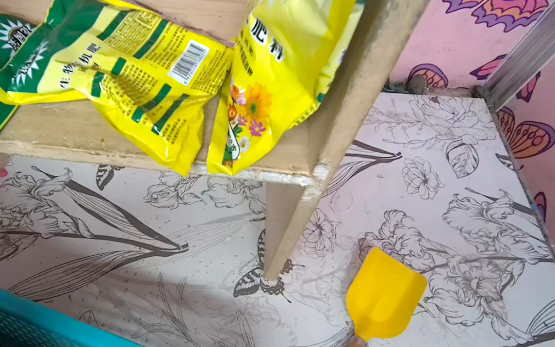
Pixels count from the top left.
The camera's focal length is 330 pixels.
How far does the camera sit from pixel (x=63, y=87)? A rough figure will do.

19 cm, roughly.

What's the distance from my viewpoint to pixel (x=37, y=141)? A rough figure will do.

19 cm, roughly.

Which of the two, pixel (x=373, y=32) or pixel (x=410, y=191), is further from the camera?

pixel (x=410, y=191)

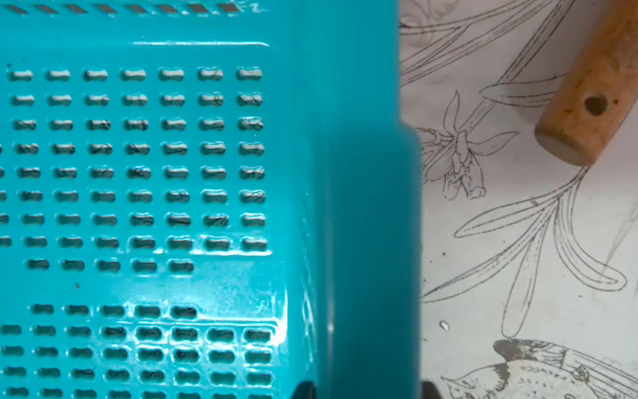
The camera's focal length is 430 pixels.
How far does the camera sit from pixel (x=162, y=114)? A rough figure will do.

17 cm, roughly.

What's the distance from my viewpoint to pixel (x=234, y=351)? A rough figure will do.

18 cm, roughly.

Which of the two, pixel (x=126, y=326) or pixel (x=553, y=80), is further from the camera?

pixel (x=126, y=326)

